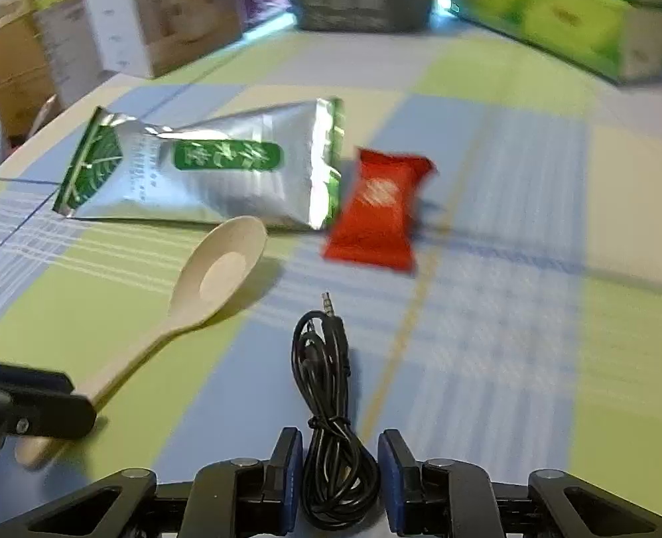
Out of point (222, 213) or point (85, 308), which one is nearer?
point (85, 308)

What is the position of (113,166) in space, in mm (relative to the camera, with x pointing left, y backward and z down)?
(134, -283, -66)

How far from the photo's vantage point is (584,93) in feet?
1.22

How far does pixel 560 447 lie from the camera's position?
0.16m

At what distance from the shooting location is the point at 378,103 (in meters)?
0.37

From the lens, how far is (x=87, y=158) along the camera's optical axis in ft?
1.00

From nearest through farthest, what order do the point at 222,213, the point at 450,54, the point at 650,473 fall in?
the point at 650,473, the point at 222,213, the point at 450,54

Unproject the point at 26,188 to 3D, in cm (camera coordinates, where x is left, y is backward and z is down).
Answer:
(24.9, -35.1, -7.2)

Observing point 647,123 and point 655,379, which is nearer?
point 655,379

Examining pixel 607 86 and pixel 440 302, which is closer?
pixel 440 302

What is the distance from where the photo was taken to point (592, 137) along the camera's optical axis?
0.31 meters

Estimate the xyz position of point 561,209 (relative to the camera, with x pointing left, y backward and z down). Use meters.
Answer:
(-0.128, -0.256, -0.035)

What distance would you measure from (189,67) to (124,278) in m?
0.33

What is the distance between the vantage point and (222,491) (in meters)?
0.08

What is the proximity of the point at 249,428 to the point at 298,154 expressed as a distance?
15.3 cm

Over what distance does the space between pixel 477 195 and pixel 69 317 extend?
23.1cm

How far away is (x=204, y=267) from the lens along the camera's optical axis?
0.784 ft

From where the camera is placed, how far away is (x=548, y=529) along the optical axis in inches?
2.72

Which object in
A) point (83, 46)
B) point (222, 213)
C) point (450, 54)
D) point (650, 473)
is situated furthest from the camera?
point (83, 46)

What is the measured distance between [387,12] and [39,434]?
1.634 feet

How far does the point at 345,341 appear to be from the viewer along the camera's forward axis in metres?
0.19

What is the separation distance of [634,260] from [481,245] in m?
0.08

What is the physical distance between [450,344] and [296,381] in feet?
0.21
